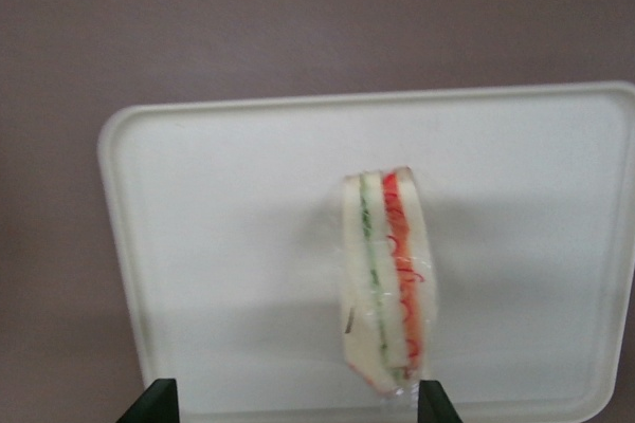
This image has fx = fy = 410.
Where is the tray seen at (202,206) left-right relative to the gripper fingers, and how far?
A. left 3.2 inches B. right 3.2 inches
A
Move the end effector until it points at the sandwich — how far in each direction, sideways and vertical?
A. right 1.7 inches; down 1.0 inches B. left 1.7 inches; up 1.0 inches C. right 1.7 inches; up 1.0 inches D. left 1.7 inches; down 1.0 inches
C
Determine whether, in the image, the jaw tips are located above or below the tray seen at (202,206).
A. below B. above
A
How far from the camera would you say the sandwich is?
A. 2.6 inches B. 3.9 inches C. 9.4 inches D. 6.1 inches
C
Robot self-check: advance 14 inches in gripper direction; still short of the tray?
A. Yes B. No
B
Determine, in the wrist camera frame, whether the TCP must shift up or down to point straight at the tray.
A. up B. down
A
